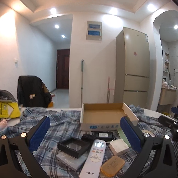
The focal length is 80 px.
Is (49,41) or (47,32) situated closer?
(47,32)

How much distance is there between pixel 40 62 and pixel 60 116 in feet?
9.48

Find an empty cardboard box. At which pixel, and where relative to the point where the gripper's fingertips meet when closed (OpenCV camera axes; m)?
(104, 116), offset (0.086, 0.097, 0.272)

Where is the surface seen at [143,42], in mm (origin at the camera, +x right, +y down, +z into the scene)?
(959, -829, 1075)

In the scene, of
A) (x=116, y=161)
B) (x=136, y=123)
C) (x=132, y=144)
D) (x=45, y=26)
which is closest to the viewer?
(x=132, y=144)

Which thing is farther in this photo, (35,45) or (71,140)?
(35,45)

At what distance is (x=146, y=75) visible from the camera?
1192 mm

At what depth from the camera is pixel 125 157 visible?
163 millimetres

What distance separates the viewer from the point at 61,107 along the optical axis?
86.47 inches

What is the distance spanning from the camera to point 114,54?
1606mm

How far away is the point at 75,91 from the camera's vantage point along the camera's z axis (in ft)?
5.62

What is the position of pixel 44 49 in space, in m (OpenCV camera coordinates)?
(-1.695, -1.573, 2.700)

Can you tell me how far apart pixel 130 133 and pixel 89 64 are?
1.65 metres

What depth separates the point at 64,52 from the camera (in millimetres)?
4023

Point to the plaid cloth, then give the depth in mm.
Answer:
(61, 123), 330 mm

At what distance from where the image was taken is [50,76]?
352.1 centimetres

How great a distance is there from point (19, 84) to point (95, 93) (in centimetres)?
147.5

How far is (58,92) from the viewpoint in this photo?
3.80 m

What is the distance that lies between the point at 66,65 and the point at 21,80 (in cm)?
325.4
